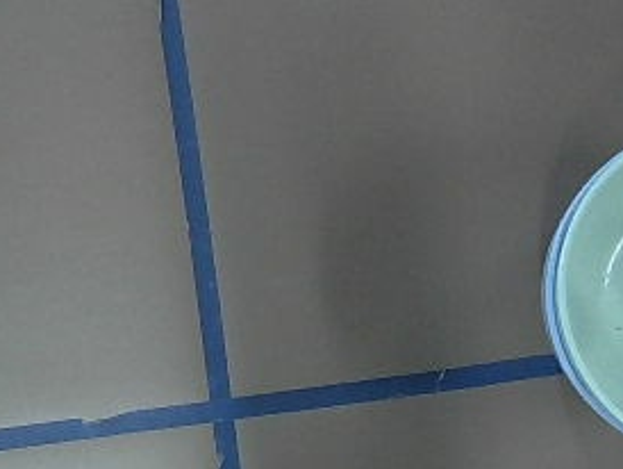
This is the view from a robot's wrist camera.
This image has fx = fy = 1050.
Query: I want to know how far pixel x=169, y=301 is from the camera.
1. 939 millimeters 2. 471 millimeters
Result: 2
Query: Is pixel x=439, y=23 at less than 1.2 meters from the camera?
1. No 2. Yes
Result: 2
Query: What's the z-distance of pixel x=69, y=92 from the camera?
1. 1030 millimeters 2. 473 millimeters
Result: 2
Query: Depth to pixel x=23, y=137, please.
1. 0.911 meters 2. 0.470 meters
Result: 2
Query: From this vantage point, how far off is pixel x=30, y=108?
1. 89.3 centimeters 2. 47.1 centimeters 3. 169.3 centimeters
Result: 2
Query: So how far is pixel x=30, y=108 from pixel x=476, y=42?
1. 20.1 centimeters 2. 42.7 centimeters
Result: 1
